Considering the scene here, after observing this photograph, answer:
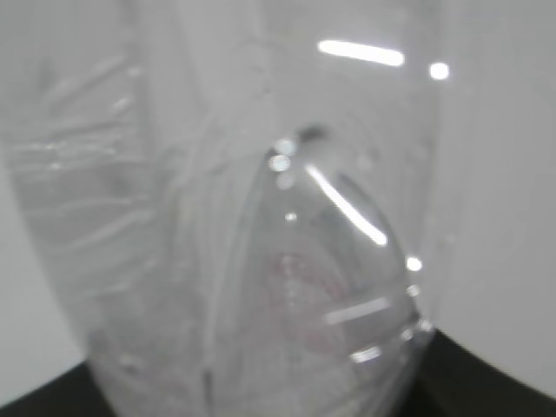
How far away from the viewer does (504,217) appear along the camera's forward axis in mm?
333

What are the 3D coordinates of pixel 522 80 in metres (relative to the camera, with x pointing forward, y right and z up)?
(0.352, 0.198, 0.092)

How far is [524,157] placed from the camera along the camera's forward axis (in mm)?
341

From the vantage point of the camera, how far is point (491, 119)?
1.139 feet

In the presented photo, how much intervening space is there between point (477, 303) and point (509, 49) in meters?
0.21

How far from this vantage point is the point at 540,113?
0.35 m

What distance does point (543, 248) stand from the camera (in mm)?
327

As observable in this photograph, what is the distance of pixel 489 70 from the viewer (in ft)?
1.17

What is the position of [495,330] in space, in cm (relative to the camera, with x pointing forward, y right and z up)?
(31.7, 15.9, -10.2)

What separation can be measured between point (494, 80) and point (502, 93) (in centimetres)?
1.3

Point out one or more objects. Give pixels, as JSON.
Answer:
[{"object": "clear bottle", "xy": [243, 225]}]

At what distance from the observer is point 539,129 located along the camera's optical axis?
1.130 feet

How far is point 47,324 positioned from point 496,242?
37.6cm

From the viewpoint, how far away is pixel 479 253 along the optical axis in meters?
0.33

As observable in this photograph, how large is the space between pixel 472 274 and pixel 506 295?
0.03 metres
